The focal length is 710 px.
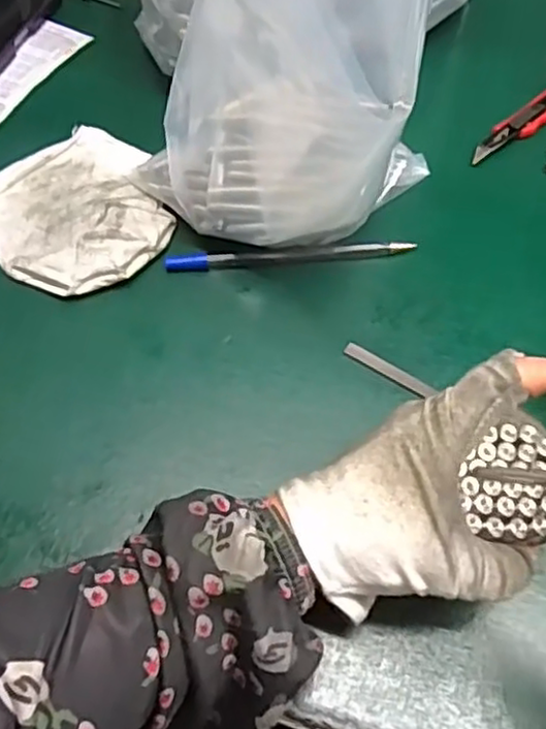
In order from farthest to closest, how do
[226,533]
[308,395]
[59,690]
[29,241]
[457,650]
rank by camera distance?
[29,241], [308,395], [457,650], [226,533], [59,690]

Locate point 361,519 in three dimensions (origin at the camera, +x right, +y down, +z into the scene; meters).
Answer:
(0.034, 0.058, 0.273)

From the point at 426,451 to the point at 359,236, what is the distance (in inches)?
6.80

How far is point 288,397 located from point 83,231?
0.152 metres

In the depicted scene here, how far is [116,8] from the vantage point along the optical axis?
522mm

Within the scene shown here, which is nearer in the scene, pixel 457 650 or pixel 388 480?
pixel 388 480

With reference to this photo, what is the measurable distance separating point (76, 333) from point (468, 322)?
0.213 metres

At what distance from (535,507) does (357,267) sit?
17.5cm

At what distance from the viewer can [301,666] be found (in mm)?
269

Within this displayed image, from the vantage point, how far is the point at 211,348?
0.380 metres

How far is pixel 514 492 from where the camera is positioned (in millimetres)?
278

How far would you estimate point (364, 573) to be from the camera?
0.898 ft

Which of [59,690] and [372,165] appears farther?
[372,165]

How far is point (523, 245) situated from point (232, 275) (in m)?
0.172

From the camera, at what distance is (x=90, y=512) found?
0.337 meters

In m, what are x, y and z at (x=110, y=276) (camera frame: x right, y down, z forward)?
(-0.089, -0.049, 0.390)

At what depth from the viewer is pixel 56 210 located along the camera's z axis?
0.418 meters

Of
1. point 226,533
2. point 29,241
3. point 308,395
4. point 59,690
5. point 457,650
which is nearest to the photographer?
point 59,690

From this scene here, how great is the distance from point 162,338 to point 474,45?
0.365 m

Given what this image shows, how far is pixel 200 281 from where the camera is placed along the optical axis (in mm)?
402

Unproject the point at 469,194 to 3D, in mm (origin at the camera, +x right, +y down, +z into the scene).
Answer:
(121, -105, 425)

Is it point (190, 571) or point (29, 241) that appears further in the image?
point (29, 241)

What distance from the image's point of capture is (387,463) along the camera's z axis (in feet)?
0.914
